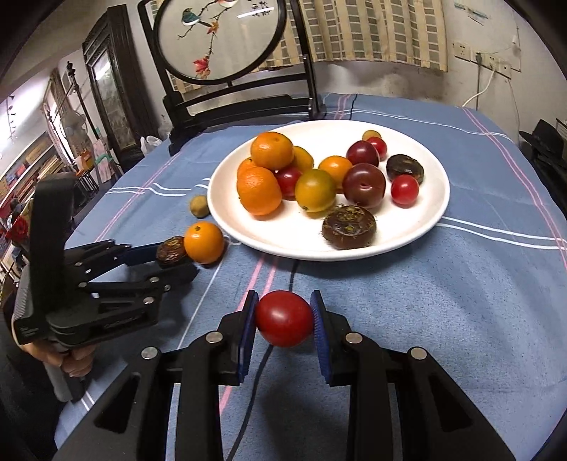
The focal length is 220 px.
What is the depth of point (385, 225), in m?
0.177
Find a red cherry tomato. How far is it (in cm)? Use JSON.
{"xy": [284, 318], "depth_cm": 10.1}
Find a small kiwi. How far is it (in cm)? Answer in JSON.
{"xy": [199, 206], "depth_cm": 23.4}
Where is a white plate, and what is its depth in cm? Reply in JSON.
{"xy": [418, 234], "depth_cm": 12.9}
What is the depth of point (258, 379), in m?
0.120
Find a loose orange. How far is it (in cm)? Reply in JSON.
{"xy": [205, 242], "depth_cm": 17.4}
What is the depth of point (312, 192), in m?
0.179
